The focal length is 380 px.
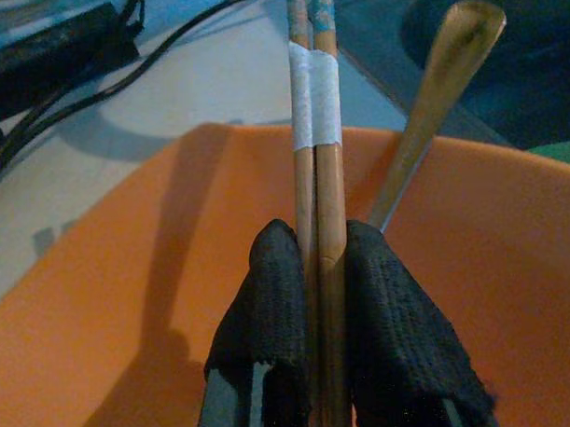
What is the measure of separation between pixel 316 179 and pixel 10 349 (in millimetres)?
105

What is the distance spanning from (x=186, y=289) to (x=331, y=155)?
8.0cm

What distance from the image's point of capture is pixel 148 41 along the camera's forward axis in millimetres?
336

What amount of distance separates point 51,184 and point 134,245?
15.2 cm

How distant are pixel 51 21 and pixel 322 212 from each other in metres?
0.343

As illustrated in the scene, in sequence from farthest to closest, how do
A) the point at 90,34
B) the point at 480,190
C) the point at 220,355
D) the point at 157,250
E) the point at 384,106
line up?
the point at 90,34 > the point at 384,106 > the point at 157,250 > the point at 480,190 > the point at 220,355

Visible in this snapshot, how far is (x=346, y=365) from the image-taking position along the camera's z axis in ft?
0.244

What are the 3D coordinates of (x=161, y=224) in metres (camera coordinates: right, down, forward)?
(-0.046, 0.004, 0.142)

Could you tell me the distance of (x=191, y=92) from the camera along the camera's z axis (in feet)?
0.945

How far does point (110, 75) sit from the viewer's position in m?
0.316

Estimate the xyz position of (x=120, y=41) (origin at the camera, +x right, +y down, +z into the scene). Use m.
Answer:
(-0.135, -0.142, 0.310)

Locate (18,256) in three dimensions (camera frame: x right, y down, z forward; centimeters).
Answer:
(-15.2, 2.5, 21.5)

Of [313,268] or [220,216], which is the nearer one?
[313,268]

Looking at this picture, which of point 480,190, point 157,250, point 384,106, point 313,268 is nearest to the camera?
point 313,268

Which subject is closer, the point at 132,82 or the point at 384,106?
the point at 384,106

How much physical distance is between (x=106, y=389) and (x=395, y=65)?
0.833ft

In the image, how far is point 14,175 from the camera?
26.1 cm

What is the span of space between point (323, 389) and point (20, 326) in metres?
0.100

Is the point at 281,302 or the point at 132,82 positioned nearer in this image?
the point at 281,302

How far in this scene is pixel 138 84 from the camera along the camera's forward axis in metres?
0.307

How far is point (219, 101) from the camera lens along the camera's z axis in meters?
0.275

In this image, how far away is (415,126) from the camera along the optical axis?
0.391 feet

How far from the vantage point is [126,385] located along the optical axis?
0.128m
